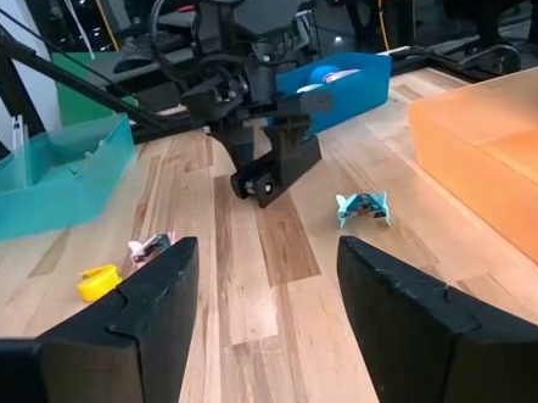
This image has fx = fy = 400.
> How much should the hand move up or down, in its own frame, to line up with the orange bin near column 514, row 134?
Move 4.4cm down.
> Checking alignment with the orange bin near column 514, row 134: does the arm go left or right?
Right for the orange bin.
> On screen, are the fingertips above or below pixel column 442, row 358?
In the camera image, the fingertips are above pixel column 442, row 358.
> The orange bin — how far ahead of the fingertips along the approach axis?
33.3cm along the approach axis.
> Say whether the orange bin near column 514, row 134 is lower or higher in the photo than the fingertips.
In the photo, the orange bin near column 514, row 134 appears higher than the fingertips.
